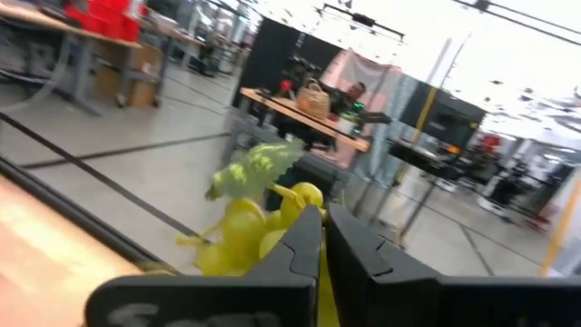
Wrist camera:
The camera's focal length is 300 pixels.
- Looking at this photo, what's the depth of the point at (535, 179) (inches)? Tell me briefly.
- In this image, the depth of the point at (535, 179) is roughly 182.6 in.
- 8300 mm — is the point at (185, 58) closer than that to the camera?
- Yep.
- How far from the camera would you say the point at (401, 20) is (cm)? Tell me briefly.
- The point at (401, 20) is at a depth of 316.7 cm.
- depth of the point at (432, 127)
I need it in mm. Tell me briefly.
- The point at (432, 127) sits 2474 mm from the camera.
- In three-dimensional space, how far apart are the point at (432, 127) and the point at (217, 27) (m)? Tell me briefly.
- Straight-line distance, the point at (432, 127) to the point at (217, 27): 4.123 m.
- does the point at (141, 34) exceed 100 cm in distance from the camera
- Yep.
